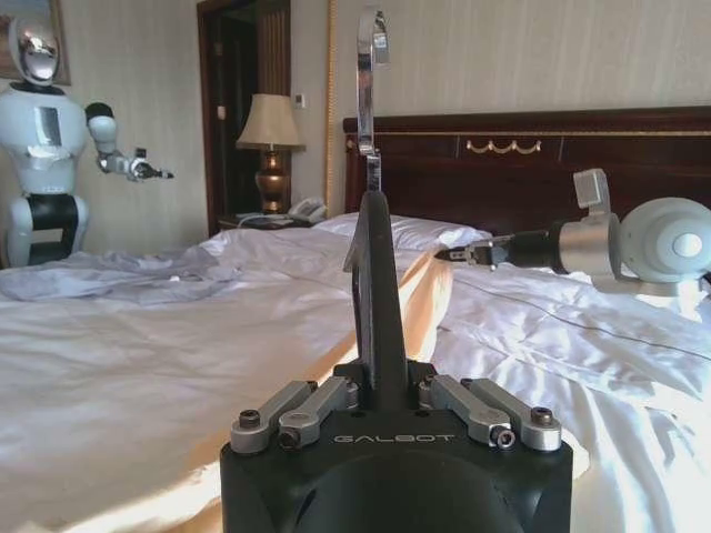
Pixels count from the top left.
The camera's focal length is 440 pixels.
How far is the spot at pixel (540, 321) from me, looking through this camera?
100 centimetres.
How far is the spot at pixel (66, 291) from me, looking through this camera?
115 centimetres.
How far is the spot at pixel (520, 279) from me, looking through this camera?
122 centimetres.
